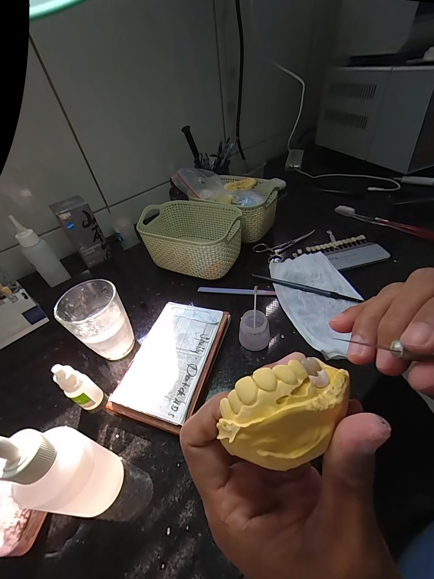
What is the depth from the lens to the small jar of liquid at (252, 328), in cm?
30.6
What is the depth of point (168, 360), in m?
0.287
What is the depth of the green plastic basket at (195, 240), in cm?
43.2
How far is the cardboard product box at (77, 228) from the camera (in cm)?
46.7
